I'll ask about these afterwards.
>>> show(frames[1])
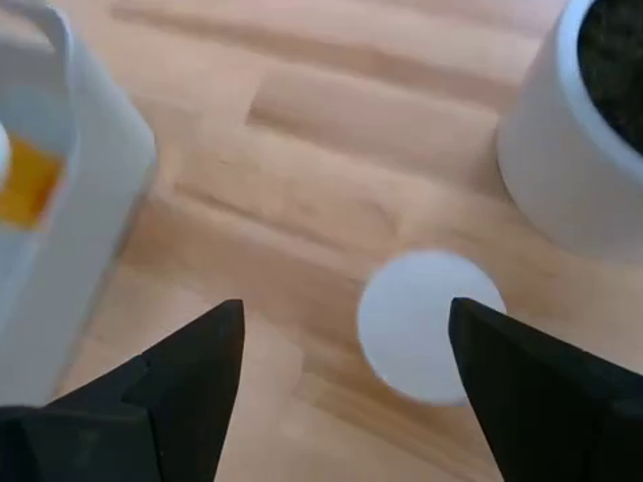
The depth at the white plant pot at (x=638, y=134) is 14 centimeters.
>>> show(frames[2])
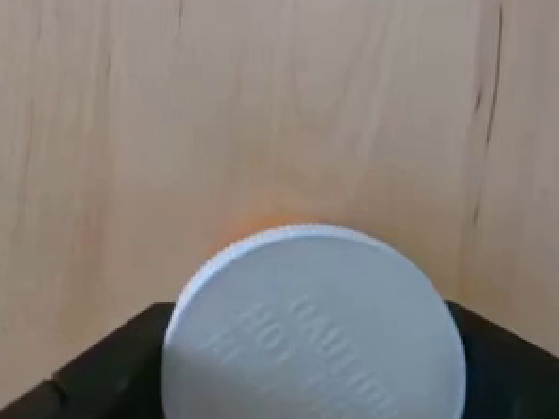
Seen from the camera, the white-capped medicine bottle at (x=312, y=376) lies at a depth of 8 centimeters.
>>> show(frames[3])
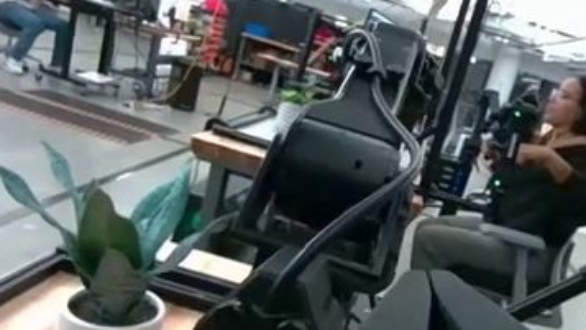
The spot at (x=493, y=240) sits 193 centimeters from the camera.
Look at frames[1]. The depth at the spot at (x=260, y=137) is 23 centimeters.
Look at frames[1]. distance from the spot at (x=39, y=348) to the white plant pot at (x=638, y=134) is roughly 24 centimeters
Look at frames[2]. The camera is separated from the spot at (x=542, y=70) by 16 centimeters.
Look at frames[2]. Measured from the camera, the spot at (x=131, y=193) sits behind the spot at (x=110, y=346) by 7 centimeters.
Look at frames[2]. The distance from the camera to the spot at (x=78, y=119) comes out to 16 centimeters.
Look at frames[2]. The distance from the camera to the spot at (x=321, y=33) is 16 centimeters.
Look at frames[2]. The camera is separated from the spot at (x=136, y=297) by 16 centimeters.
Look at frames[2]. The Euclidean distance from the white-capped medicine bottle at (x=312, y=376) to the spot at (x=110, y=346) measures 3 centimeters.
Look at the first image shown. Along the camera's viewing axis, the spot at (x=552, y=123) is 15 centimeters out.
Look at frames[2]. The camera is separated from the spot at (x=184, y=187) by 16 centimeters.
